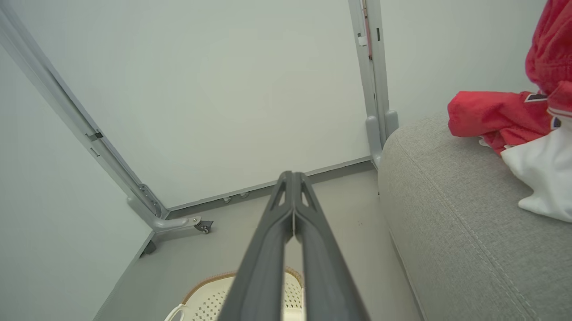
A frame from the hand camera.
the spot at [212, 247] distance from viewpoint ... 811 millimeters
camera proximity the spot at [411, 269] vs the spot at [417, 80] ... the spot at [411, 269]
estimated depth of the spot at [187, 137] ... 814 millimeters
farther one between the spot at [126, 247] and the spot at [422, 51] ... the spot at [126, 247]
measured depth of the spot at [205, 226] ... 856 millimeters
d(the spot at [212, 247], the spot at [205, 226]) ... 89 millimeters
